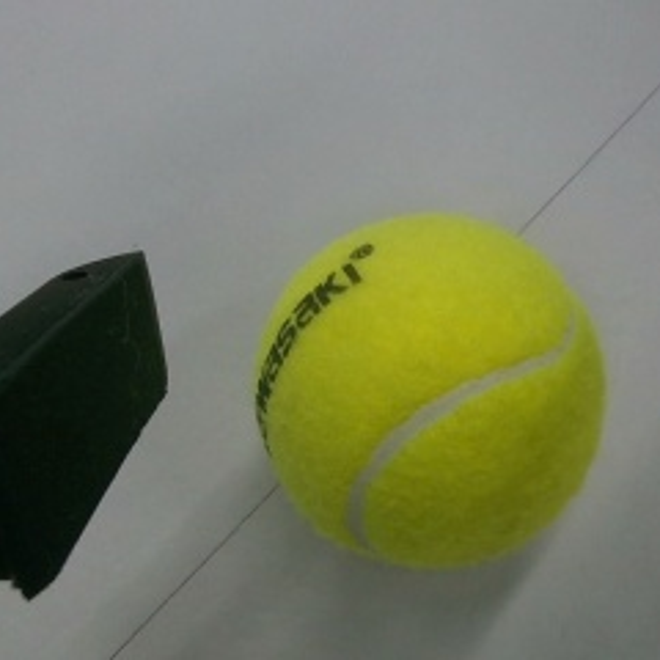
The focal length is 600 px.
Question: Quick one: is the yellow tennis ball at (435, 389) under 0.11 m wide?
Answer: yes

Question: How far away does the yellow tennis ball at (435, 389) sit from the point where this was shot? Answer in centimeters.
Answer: 8.6 cm

